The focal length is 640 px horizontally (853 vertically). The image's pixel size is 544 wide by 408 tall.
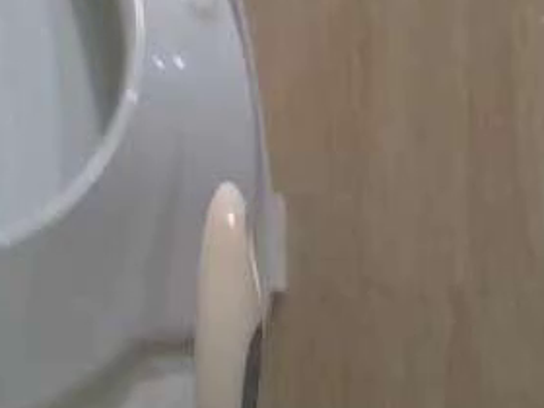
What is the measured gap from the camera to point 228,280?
18.6 cm

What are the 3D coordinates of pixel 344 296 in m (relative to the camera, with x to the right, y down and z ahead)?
(0.082, 0.081, 0.746)

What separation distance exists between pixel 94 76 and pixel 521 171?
42.3 centimetres

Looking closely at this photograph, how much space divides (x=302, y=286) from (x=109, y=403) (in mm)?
507

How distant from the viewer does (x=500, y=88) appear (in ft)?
2.134

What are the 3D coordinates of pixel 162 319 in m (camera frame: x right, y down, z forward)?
(-0.056, 0.044, 0.314)

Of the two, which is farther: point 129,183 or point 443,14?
point 443,14

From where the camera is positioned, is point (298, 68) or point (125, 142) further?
point (298, 68)

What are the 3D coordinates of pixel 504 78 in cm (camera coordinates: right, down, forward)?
(22.3, -9.0, 64.8)

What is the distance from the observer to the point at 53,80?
37.7cm

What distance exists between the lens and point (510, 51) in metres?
0.646

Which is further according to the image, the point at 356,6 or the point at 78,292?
the point at 356,6

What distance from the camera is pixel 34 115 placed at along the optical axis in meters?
0.362

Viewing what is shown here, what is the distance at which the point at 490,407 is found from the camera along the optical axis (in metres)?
0.629

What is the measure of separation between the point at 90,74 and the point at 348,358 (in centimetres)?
44.7

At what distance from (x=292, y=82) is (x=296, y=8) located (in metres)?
0.071

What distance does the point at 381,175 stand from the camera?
0.727 metres

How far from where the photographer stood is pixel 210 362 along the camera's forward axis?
0.180 metres

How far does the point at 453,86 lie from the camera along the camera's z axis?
2.238 feet

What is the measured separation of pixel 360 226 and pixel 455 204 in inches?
4.45

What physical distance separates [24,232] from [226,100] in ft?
0.480
